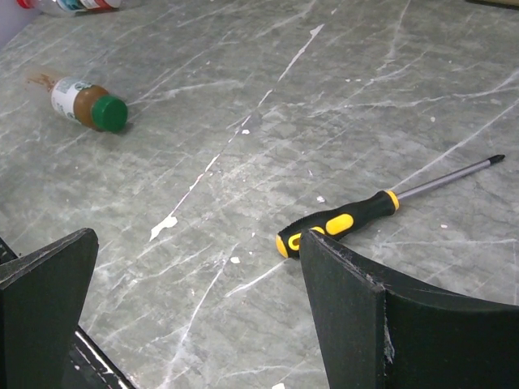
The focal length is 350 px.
If someone viewed this photo upside down, would the bottle at (84, 103) look higher than the yellow-and-black screwdriver at (335, 222) to them?
A: yes B: no
B
If I tell a helper to swap the yellow-and-black screwdriver at (335, 222) with the bottle at (84, 103), in which direction would they carry the yellow-and-black screwdriver at (335, 222) across the image, right or left?
A: right B: left
B
To push the bottle at (84, 103) toward the yellow-and-black screwdriver at (335, 222), should I put my hand on the left or right side of the bottle at (84, 103), as seen from the camera?
A: left B: right
A
Suppose the bottle at (84, 103) and the yellow-and-black screwdriver at (335, 222) were aligned directly in front of the lens, one behind the other. Which would be hidden, the bottle at (84, 103) or the yellow-and-black screwdriver at (335, 222)?
A: the yellow-and-black screwdriver B: the bottle
B
Which fits the blank to make this true, closer to or farther from: 'the bottle at (84, 103) is ___ the camera than the yellow-and-black screwdriver at (335, 222)'?
A: closer to B: farther from
B
